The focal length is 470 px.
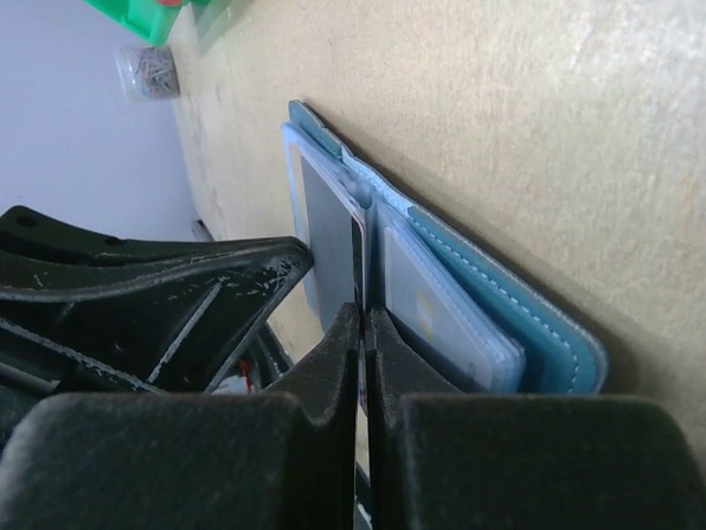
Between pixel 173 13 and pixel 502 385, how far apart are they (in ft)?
0.908

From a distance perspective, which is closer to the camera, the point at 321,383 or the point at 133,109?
the point at 321,383

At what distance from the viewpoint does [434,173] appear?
119 mm

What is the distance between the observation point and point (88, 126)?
61.4cm

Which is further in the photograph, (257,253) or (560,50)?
(257,253)

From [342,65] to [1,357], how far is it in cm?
15.0

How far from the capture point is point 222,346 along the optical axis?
18.9 centimetres

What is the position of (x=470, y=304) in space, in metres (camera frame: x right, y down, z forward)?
(0.024, 0.008, 0.095)

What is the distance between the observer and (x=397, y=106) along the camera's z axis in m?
0.126

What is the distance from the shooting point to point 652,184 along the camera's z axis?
0.068 m

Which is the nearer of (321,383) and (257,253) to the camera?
(321,383)

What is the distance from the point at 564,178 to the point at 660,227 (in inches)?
0.75

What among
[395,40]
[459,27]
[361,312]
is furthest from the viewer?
[361,312]

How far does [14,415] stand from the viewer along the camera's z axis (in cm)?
17.9

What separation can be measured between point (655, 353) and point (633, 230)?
0.82 inches

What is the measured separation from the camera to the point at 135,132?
25.19 inches

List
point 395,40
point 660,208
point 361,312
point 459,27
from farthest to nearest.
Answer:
1. point 361,312
2. point 395,40
3. point 459,27
4. point 660,208

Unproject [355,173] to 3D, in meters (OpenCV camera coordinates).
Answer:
(0.001, -0.027, 0.138)

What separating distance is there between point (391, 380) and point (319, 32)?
12.8 centimetres

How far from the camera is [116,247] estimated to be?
0.625 feet

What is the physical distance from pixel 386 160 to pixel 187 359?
0.368ft

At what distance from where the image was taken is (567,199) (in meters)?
0.083

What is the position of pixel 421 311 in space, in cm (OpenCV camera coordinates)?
(1.6, 1.1, 11.2)
